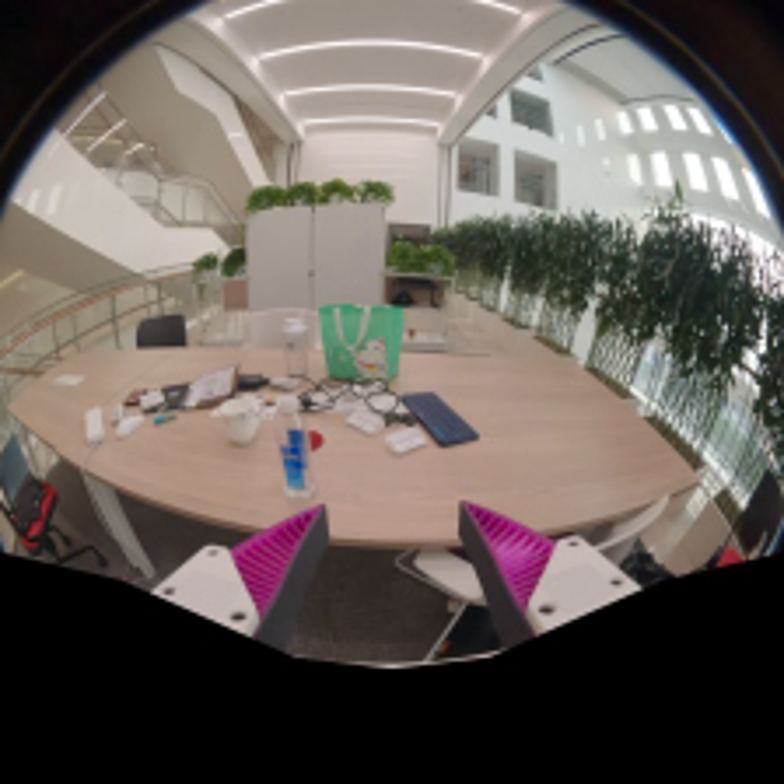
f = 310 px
A tool is carried from the small blue bottle at x=299, y=456 straight over to the black chair at x=159, y=334. Does it head left or right in the picture? Answer: left
To swap the small blue bottle at x=299, y=456 and the black chair at x=159, y=334, which way should someone at the camera slide the small blue bottle at x=299, y=456, right or left? Answer: left
